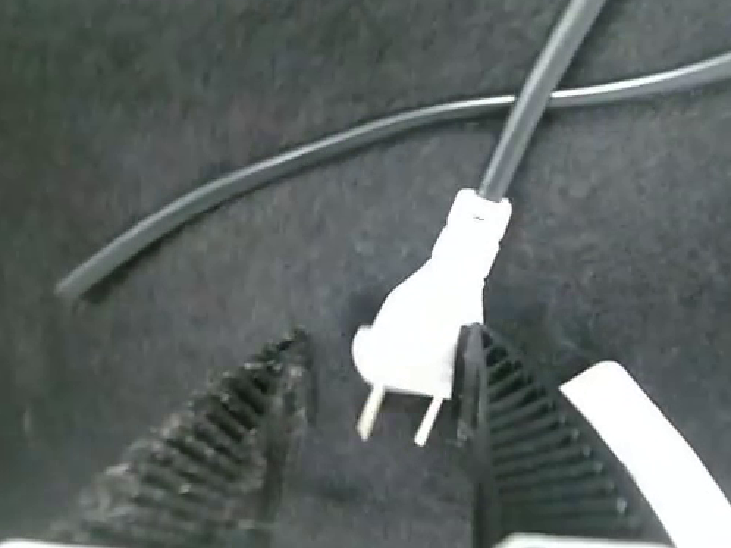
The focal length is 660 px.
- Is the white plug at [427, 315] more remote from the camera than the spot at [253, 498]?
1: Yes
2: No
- 1
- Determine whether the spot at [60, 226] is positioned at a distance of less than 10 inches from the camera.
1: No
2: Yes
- 2
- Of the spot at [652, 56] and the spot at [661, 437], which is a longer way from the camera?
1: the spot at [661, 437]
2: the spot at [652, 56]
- 1
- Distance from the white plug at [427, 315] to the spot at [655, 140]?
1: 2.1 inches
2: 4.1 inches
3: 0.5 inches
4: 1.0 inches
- 1
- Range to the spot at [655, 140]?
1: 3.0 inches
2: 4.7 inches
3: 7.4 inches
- 2
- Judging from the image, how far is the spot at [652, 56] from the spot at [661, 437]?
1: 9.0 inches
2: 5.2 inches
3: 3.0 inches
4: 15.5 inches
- 3
